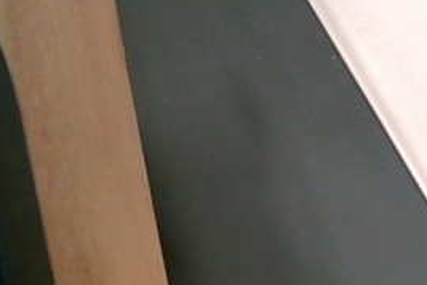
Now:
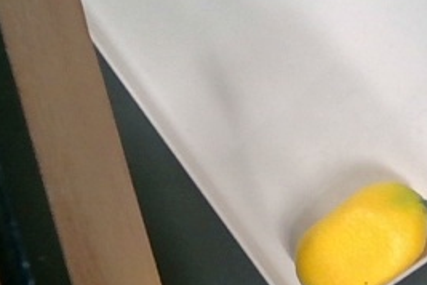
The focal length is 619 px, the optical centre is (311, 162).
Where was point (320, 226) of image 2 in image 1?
out of view
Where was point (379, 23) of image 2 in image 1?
out of view
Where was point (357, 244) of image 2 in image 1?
out of view
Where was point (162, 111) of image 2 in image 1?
[368, 79]
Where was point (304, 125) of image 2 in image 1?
out of view
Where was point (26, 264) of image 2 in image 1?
on the gripper
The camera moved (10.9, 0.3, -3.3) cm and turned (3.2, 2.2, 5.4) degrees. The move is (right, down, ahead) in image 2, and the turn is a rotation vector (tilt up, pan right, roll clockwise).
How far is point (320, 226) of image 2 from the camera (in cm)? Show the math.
Same point in image 1: out of view, so can't triangulate
Estimated depth ≈ 33.6 cm
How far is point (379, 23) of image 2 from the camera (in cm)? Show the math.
Same point in image 1: out of view, so can't triangulate
Estimated depth ≈ 35.1 cm
